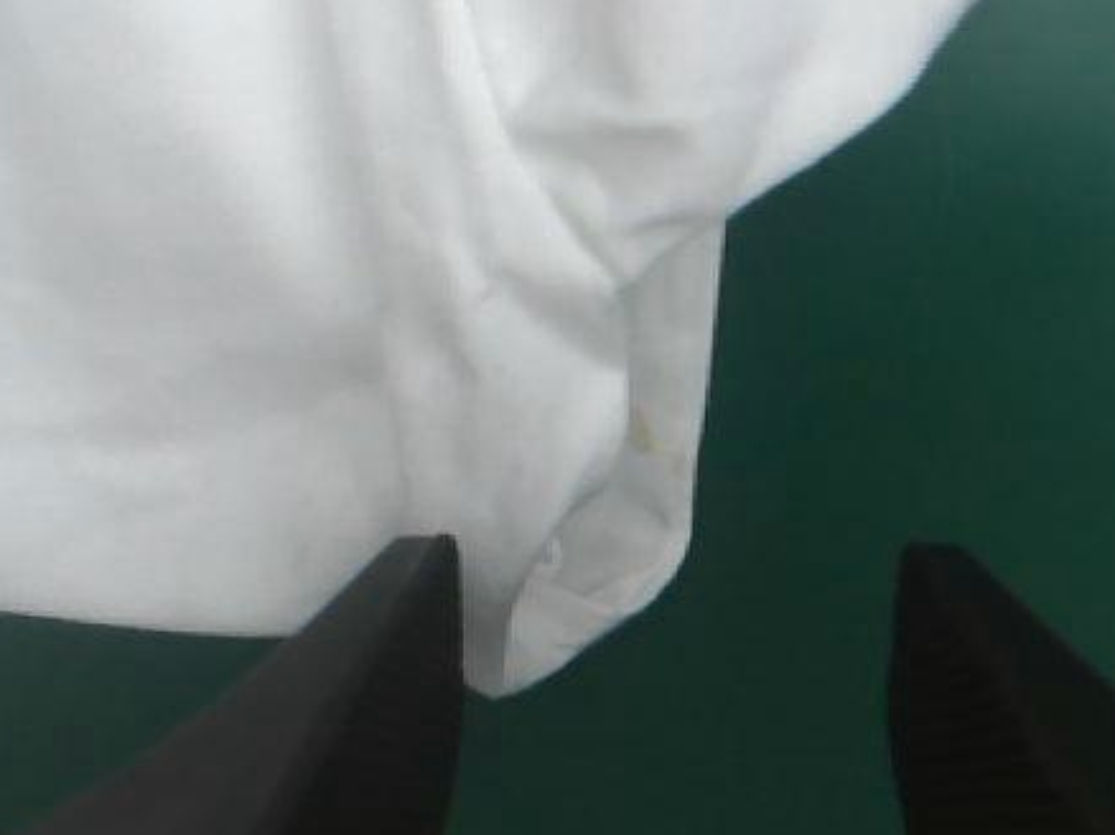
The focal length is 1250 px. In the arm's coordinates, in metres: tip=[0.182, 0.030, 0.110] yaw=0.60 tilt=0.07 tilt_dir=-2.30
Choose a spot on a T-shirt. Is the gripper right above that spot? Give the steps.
T-shirt: at (591, 574)
Spot straight below the gripper: (691, 465)
Error right in the image ~ -0.011 m
Error up in the image ~ -0.013 m
Image right, in the arm's axes = (cos(yaw), sin(yaw)) = (cos(0.60), sin(0.60)) = (0.825, 0.565)
Image up, in the arm's axes = (-sin(yaw), cos(yaw)) = (-0.565, 0.825)
Move = error right * image right + error up * image up = -0.011 * (0.825, 0.565) + (-0.013) * (-0.565, 0.825) = (-0.002, -0.017) m
Goal = tip + move = (0.182, 0.030) + (-0.002, -0.017) = (0.180, 0.013) m
Length of the move = sqrt((-0.002)**2 + (-0.017)**2) = 0.017 m
Lined up (within 0.02 m)? 0.017 < 0.02, so yes
